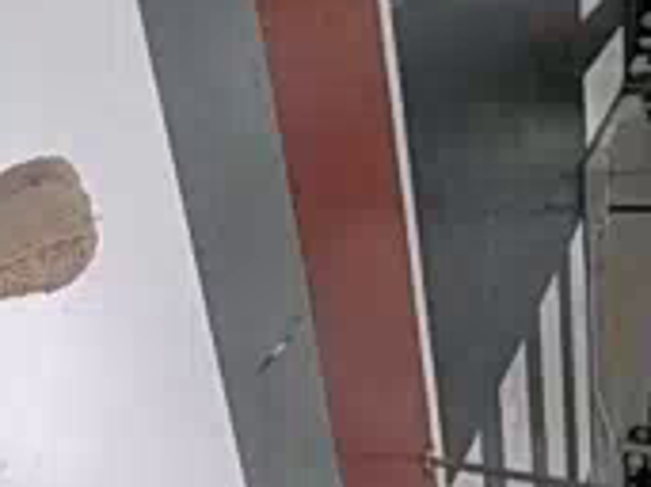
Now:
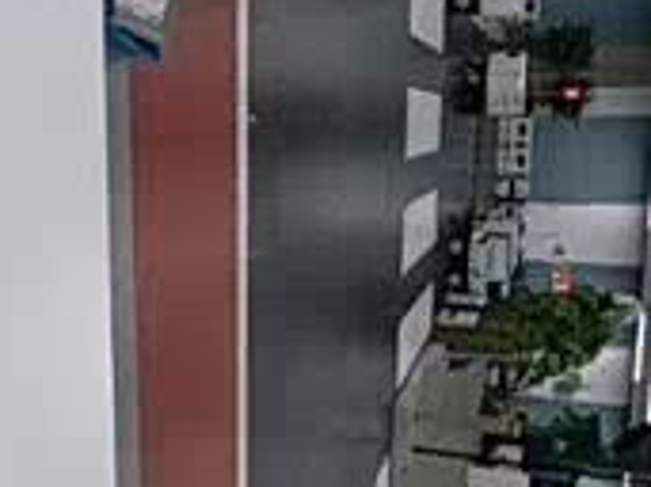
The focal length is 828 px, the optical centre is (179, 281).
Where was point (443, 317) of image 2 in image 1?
[637, 65]
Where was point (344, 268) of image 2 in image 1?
[509, 17]
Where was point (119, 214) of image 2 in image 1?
out of view
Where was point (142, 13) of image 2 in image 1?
out of view
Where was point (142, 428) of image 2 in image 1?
[297, 203]
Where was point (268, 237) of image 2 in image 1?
out of view
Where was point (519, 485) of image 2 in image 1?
out of view
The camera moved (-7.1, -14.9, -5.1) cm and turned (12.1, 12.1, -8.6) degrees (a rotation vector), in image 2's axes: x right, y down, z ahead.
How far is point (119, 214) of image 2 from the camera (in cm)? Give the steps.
Same point in image 1: out of view, so can't triangulate
Depth ≈ 234.0 cm
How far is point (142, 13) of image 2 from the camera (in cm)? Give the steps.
Same point in image 1: out of view, so can't triangulate
Depth ≈ 204.1 cm
